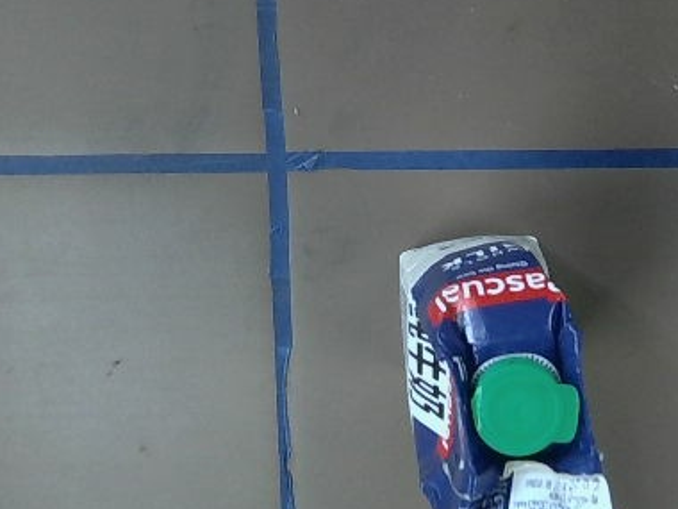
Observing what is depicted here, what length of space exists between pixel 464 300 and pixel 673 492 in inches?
10.44

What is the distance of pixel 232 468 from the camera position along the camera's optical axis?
483 millimetres

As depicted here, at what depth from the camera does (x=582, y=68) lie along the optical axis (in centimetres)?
42.6

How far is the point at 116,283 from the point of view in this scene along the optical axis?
46.9cm

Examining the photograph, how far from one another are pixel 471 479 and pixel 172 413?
259mm

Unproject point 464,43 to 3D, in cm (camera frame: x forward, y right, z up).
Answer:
(42.9, 6.5, 10.8)

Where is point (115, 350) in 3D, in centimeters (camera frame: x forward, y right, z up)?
(47.6, -12.4, -5.4)

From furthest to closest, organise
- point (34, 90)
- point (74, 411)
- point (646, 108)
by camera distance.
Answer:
point (74, 411) → point (34, 90) → point (646, 108)

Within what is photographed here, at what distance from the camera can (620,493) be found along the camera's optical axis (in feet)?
1.528

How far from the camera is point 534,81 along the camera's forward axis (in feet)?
1.408

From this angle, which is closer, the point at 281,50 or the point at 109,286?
the point at 281,50

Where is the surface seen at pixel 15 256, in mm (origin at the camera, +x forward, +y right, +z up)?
(471, -174, -2)

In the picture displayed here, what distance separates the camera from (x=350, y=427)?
473 mm

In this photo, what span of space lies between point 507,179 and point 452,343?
0.188 m

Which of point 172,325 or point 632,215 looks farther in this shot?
point 172,325

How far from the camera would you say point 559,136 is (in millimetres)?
433

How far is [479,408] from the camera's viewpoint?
265mm

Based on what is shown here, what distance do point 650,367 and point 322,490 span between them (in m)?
0.202

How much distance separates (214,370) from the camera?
47.3 centimetres

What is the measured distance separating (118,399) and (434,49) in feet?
0.853

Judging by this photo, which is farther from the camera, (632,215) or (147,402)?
(147,402)

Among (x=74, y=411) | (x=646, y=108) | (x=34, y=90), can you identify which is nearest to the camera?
(x=646, y=108)
